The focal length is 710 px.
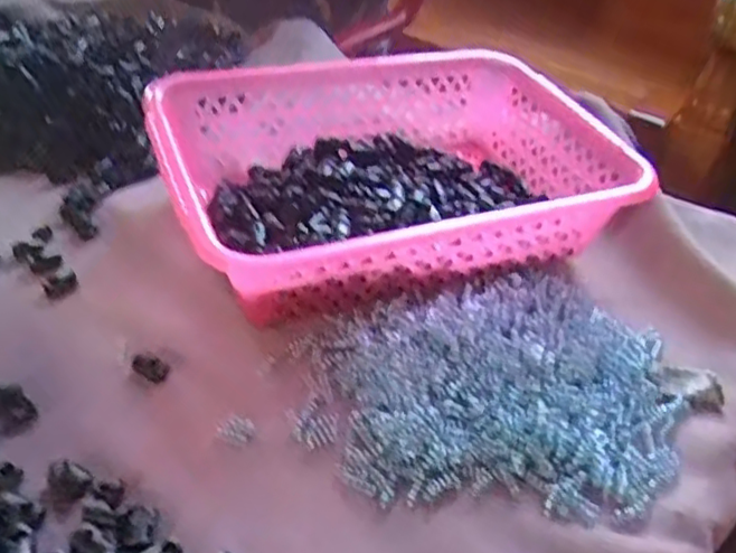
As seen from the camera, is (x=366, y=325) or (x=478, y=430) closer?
(x=478, y=430)

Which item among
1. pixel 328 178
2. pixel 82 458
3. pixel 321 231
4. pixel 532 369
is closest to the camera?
pixel 82 458

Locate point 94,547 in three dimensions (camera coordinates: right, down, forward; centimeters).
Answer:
(-11.7, 11.6, 30.7)

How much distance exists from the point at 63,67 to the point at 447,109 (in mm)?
318

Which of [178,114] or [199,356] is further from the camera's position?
[178,114]

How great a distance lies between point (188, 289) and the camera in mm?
444

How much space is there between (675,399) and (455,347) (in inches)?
5.19

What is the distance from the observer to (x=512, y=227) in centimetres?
42.7

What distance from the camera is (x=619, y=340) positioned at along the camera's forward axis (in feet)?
1.45

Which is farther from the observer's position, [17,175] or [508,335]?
[17,175]

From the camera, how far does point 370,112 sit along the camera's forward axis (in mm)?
591

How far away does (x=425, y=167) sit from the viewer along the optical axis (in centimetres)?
56.6

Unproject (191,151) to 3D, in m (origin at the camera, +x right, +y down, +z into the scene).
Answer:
(-0.128, -0.090, 0.517)

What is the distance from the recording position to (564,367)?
41.0 cm

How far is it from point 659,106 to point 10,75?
1.09 m

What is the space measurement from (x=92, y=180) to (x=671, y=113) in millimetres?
1060

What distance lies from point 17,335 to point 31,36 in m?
0.31

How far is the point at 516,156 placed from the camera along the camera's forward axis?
603mm

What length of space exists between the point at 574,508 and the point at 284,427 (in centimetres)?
15.1

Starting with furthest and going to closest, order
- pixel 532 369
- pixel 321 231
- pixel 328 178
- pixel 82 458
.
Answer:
pixel 328 178 > pixel 321 231 > pixel 532 369 > pixel 82 458

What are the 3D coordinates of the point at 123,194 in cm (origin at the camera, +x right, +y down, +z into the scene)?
(-17.8, -6.0, 52.1)

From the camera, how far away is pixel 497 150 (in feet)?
2.04

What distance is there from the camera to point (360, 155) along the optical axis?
1.825 feet
